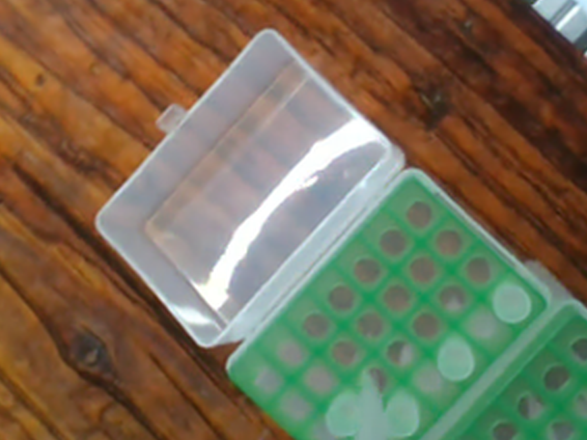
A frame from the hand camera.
[request] What depth does the camera see the spot at (46, 79) at?
[reply] 55.2 centimeters
[request] Which is nearer to us in this shot, the spot at (183, 19) or the spot at (575, 349)?
[reply] the spot at (575, 349)
[request] Estimate the true distance between the spot at (127, 405) and the spot at (65, 185).
[reply] 13.3 centimeters
[request] Is distance camera to the spot at (119, 339) smaller than 90 centimeters?
[reply] yep
